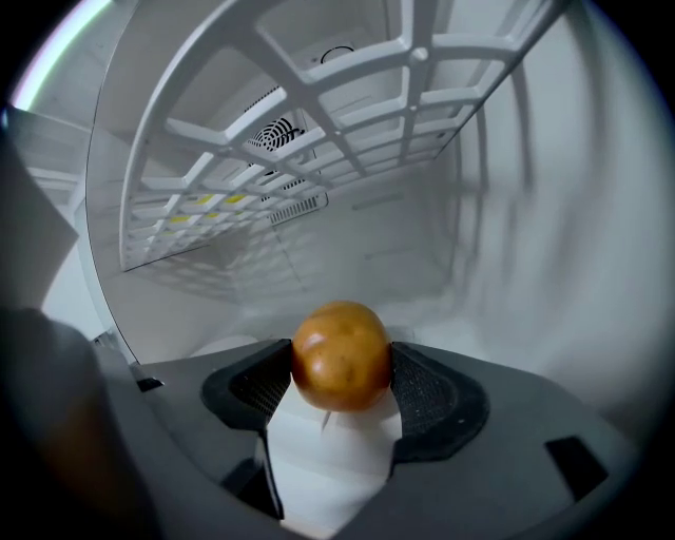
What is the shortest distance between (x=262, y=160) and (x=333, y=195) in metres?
0.122

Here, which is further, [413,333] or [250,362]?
[413,333]

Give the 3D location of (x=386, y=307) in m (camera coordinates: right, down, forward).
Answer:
(0.058, 0.050, 0.184)

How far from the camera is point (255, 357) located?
6.0 cm

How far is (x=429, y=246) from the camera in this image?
15.4 centimetres

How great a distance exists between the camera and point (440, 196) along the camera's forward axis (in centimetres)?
12.7

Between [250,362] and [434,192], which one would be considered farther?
[434,192]

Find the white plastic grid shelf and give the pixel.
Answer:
(316, 116)

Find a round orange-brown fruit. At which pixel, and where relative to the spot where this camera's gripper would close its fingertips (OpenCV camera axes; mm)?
(340, 353), offset (8, -8, -31)

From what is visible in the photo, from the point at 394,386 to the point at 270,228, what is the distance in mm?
225

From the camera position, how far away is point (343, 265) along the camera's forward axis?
0.193 metres

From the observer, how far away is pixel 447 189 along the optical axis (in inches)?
4.32

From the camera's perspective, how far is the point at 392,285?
7.03 inches

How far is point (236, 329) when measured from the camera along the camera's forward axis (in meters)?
0.237

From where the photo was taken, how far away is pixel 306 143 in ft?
0.197

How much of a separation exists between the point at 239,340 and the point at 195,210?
18.2cm

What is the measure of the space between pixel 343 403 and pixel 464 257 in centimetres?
13.7

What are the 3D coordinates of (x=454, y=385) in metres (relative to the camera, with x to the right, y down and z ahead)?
(0.039, 0.041, 0.039)

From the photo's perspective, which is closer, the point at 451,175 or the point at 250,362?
the point at 250,362
